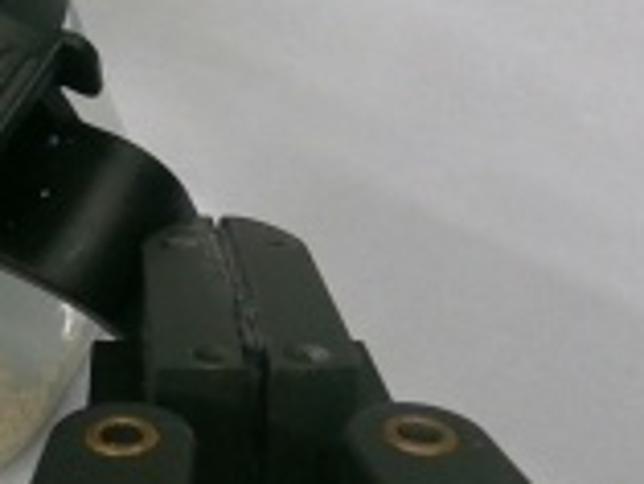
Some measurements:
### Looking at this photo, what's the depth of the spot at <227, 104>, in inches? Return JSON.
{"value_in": 7.3}

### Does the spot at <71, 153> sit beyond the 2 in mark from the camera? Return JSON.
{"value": true}

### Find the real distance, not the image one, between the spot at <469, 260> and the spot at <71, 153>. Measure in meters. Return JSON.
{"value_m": 0.098}

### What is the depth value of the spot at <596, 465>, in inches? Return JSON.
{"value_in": 6.0}

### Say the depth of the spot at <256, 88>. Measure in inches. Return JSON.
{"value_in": 7.4}

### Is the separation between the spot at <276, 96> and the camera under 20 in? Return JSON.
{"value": true}

